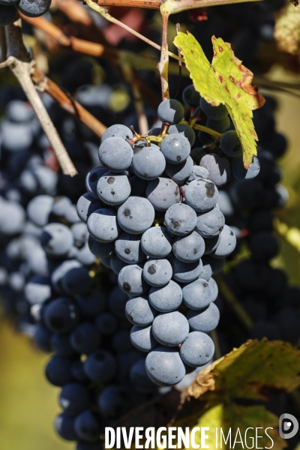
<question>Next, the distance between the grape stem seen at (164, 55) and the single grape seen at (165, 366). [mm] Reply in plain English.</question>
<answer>A string stretched from the grape stem seen at (164, 55) to the single grape seen at (165, 366) would measure 124 mm.</answer>
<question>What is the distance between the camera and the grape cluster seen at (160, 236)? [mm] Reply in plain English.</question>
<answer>As far as I can tell, the grape cluster seen at (160, 236) is 296 mm from the camera.</answer>
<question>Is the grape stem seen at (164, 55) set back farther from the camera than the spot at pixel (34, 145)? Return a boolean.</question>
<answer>false</answer>
